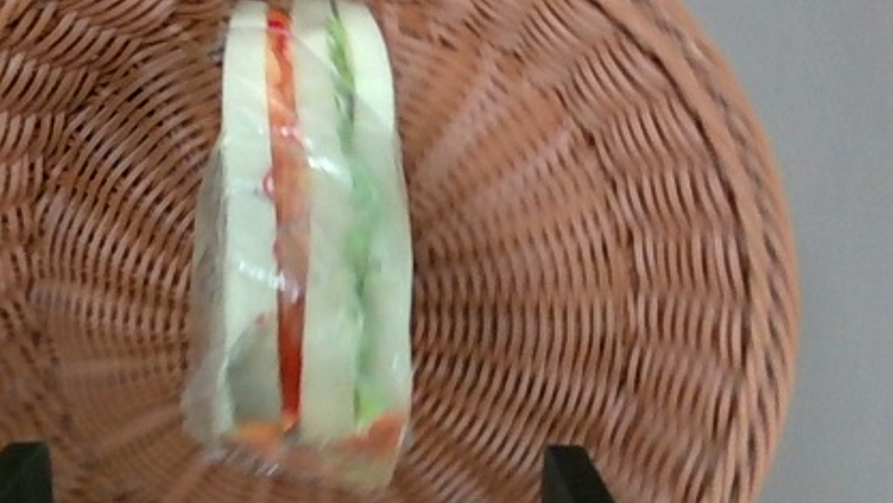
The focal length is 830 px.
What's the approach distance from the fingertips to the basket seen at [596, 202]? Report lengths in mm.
128 mm.

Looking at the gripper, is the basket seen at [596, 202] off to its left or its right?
Right.

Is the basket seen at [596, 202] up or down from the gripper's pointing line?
Up.

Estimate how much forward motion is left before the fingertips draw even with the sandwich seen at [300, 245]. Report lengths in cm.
4.8 cm.

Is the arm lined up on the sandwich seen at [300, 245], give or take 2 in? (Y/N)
Y.

